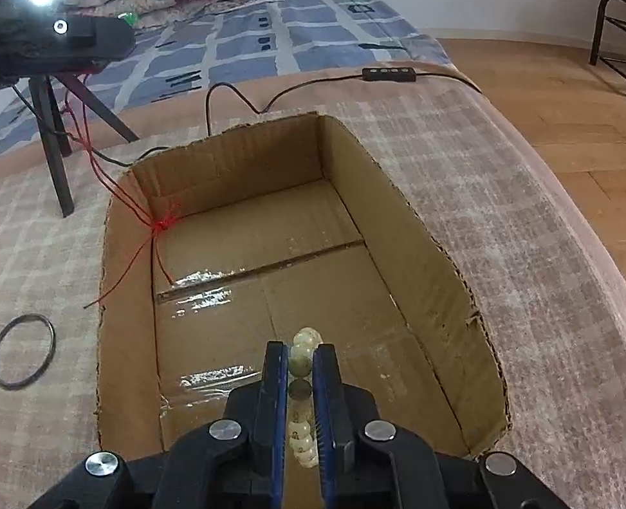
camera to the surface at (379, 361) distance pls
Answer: 21.4 cm
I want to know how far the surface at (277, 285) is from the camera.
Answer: 26.0 cm
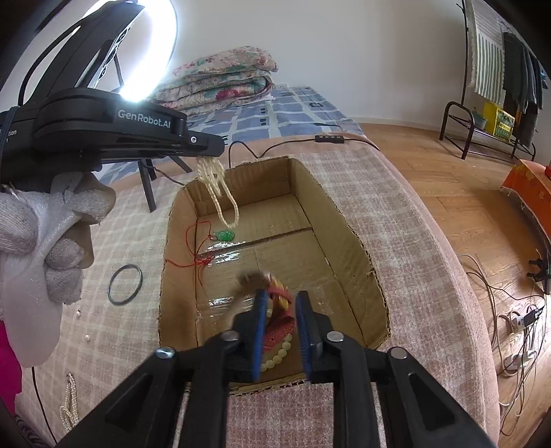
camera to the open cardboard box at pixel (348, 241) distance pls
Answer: 18.7 cm
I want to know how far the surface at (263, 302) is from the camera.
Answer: 10.2 cm
